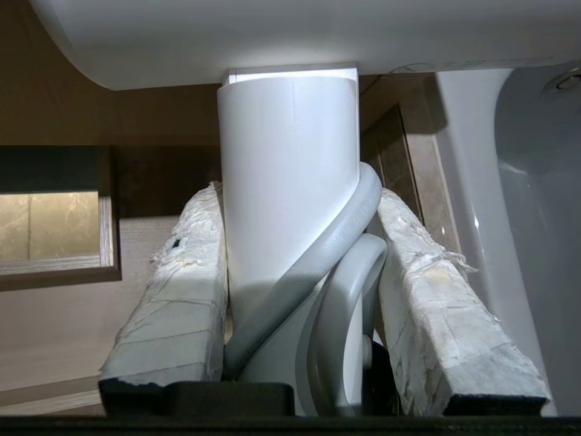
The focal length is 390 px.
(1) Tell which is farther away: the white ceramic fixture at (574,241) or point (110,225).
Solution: The white ceramic fixture at (574,241)
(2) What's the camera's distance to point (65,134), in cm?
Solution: 44.6 cm
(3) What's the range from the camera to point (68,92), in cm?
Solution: 35.8 cm
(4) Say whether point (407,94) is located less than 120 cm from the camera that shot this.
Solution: Yes
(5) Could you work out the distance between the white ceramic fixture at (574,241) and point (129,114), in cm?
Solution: 101.6 cm
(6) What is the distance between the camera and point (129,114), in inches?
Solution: 16.8 in
